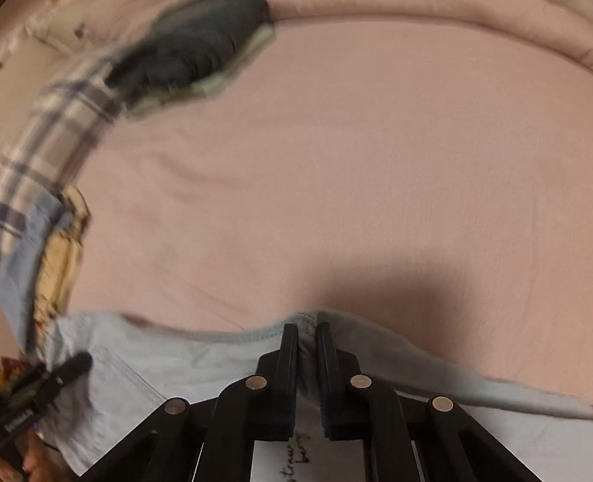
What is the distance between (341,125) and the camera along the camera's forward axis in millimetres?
216

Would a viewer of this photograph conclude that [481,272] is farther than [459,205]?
No

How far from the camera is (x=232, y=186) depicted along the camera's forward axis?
224mm

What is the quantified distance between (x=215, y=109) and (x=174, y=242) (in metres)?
0.187

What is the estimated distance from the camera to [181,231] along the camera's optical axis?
0.733ft

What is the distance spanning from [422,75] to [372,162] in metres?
0.145

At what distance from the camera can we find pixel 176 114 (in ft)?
1.110

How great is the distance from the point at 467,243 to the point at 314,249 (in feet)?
0.329

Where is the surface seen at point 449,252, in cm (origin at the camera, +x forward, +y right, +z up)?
(14.4, 9.3, -0.5)

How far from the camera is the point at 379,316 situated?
0.143 metres

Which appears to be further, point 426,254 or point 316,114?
point 316,114

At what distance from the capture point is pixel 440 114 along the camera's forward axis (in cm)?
19.2

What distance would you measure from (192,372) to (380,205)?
166mm

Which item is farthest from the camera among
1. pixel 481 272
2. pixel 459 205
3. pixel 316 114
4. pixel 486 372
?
pixel 316 114

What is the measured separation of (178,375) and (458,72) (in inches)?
15.08

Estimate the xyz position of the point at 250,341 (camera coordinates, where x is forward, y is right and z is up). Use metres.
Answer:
(0.145, -0.027, -0.058)

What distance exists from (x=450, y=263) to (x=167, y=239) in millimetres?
228

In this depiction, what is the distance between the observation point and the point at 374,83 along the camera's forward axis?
9.18 inches

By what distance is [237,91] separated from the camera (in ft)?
0.998

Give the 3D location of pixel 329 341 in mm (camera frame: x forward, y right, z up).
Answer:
(100, 13, -40)

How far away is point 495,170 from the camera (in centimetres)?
15.5

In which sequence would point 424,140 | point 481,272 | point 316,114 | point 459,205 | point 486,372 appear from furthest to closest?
point 316,114
point 424,140
point 459,205
point 481,272
point 486,372

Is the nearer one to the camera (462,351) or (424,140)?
(462,351)
